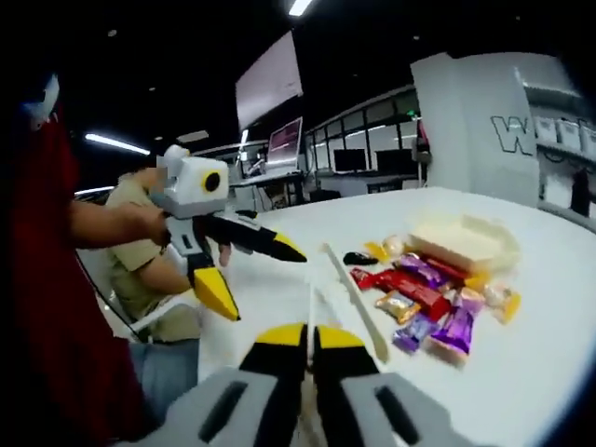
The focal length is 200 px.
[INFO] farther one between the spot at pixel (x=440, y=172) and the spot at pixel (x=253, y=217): the spot at pixel (x=440, y=172)
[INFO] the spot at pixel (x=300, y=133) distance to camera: 29.5 inches
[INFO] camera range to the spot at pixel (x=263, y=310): 7.6 inches
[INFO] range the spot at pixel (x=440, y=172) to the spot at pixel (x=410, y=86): 69.5 inches
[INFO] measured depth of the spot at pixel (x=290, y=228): 18.4 inches
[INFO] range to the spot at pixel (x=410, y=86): 88.6 inches
